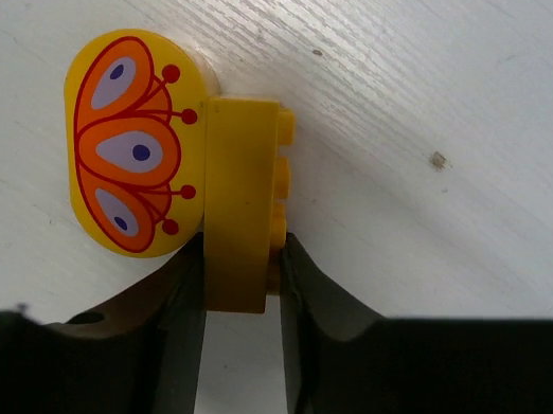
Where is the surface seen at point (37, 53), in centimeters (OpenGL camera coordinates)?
(-7.9, 5.1, -13.3)

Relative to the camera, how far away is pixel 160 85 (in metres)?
0.106

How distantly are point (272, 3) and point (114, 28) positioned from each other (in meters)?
0.052

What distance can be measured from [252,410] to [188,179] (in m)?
0.114

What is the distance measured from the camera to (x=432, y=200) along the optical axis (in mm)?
149

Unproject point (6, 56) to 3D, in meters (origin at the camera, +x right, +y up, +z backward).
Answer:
(-0.090, 0.050, -0.133)

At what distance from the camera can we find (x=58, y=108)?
0.138 metres

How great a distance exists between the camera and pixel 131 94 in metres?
0.106

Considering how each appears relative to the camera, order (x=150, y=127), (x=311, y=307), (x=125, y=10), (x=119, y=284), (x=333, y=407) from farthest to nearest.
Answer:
1. (x=119, y=284)
2. (x=125, y=10)
3. (x=150, y=127)
4. (x=311, y=307)
5. (x=333, y=407)

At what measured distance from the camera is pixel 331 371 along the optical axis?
5.1cm

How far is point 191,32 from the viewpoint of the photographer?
13.1cm

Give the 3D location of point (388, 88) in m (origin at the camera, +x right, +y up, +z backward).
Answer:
(0.037, 0.039, -0.137)

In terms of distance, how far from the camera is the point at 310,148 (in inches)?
5.64

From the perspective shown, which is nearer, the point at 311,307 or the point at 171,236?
the point at 311,307

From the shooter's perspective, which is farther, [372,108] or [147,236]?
[372,108]

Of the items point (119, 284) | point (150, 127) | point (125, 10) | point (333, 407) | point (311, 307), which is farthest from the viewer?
point (119, 284)

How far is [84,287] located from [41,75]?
3.13 inches

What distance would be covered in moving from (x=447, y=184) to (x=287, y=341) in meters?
0.081

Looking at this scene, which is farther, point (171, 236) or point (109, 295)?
point (109, 295)

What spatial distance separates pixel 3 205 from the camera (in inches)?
5.86

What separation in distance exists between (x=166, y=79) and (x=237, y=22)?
4.0cm

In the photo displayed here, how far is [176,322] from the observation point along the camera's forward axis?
3.52 inches

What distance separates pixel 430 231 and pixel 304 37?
3.21 inches
